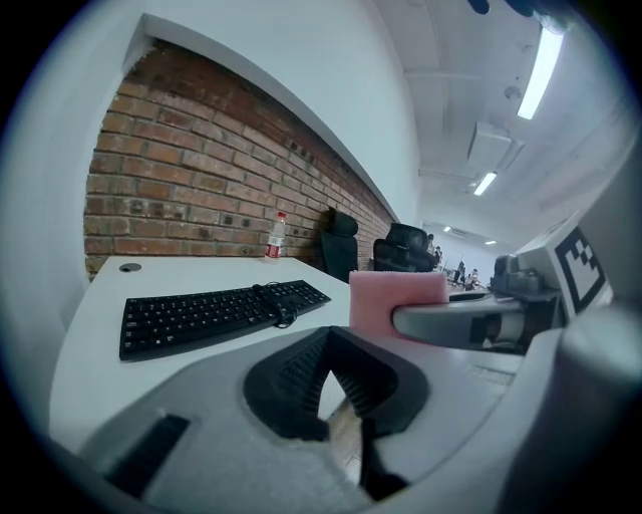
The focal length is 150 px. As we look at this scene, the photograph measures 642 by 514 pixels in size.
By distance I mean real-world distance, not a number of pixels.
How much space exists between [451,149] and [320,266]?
3256 mm

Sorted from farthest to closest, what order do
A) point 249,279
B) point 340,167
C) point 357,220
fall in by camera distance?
point 357,220 → point 340,167 → point 249,279

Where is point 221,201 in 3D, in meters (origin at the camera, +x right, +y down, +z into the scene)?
(-0.385, -0.200, 0.480)

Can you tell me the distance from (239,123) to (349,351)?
727 millimetres

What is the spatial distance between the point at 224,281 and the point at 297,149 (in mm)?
680

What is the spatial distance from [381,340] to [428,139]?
3467 mm

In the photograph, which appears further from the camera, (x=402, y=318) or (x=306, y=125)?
(x=306, y=125)

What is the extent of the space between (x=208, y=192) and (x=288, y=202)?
1.224ft

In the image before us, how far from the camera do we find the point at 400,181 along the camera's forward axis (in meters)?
1.721

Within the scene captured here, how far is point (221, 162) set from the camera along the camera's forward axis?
430 mm

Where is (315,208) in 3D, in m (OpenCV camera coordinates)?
(-0.060, -0.286, 0.896)

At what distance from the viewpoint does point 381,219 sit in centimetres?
193.1

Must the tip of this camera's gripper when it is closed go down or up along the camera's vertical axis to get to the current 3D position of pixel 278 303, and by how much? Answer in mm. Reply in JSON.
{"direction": "down", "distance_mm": 53}

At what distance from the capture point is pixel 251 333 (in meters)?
0.241

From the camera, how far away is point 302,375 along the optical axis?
0.235 feet

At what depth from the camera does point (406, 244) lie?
1.048m

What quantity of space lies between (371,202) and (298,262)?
113.8 cm

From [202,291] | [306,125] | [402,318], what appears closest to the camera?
[402,318]

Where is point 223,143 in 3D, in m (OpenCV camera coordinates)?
(-0.364, -0.401, 0.407)

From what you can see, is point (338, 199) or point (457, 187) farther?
point (457, 187)

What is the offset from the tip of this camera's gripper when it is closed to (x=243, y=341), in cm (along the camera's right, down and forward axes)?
(-14.7, 9.4, 10.9)

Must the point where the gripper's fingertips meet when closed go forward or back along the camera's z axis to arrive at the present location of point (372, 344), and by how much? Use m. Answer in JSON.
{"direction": "back", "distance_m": 0.031}

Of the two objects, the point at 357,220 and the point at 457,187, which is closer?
the point at 357,220

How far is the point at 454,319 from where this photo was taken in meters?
0.084

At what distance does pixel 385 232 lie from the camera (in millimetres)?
2245

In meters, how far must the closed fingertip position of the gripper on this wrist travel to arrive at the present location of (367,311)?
0.039

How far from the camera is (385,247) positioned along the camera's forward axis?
1194 mm
